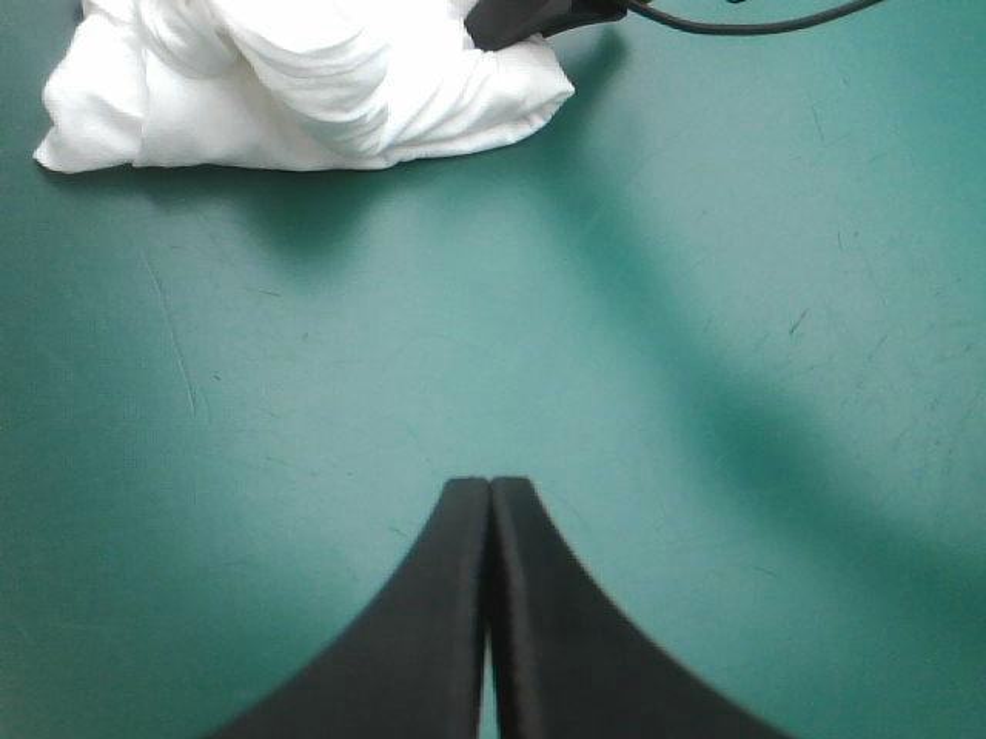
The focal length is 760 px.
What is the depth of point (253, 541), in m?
0.312
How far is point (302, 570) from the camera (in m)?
0.312
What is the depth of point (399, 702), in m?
0.063
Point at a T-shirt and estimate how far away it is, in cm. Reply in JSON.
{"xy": [291, 76], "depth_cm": 29.7}
